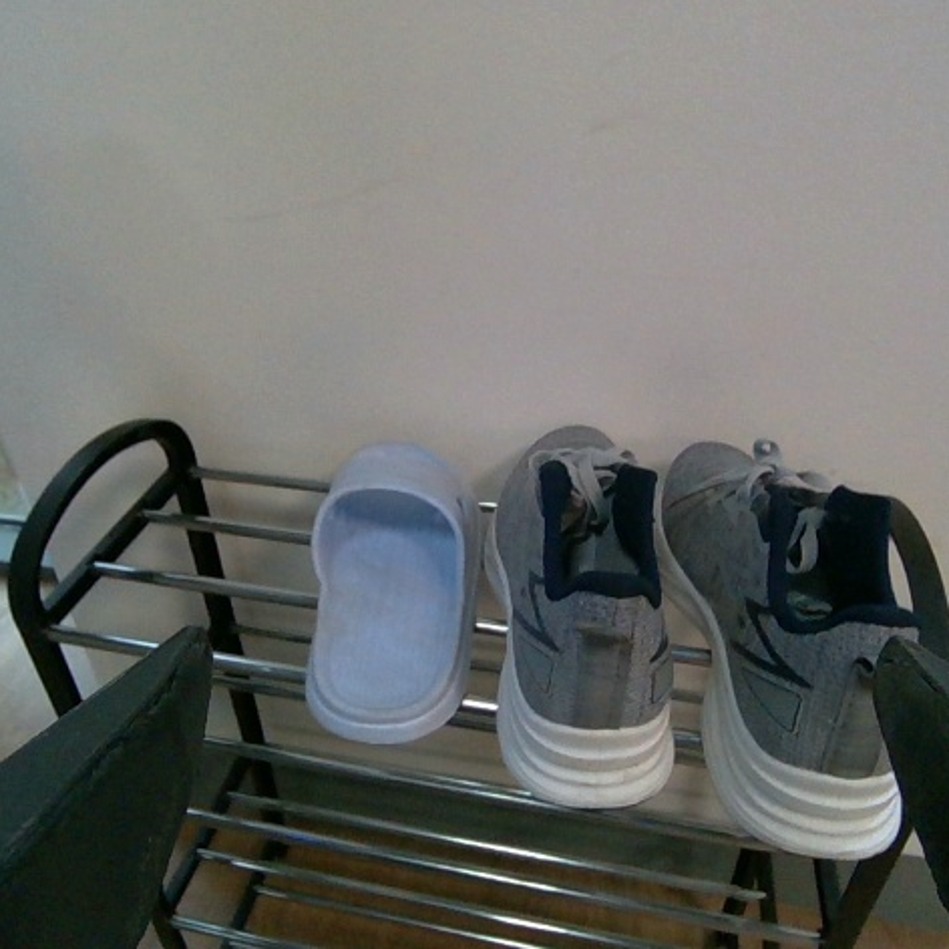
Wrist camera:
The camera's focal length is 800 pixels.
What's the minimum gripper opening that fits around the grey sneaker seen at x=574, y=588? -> About 2.7 in.
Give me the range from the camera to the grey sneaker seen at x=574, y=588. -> Its depth is about 13.4 in.
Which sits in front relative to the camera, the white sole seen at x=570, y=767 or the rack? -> The white sole is in front.
